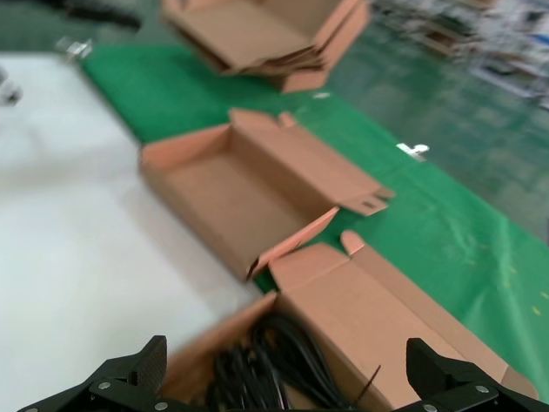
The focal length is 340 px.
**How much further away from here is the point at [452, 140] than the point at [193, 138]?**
About 244.4 cm

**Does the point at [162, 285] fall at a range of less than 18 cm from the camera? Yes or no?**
No

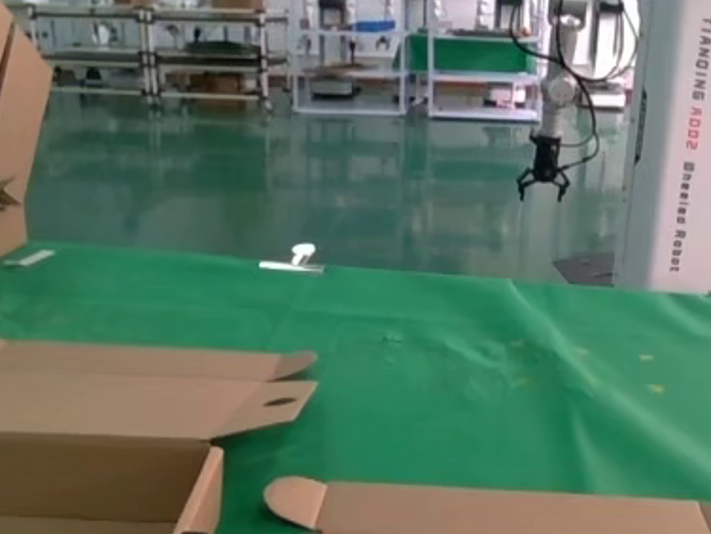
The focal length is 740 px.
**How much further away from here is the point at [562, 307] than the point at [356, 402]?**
About 16.6 cm

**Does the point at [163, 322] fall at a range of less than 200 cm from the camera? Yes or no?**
Yes

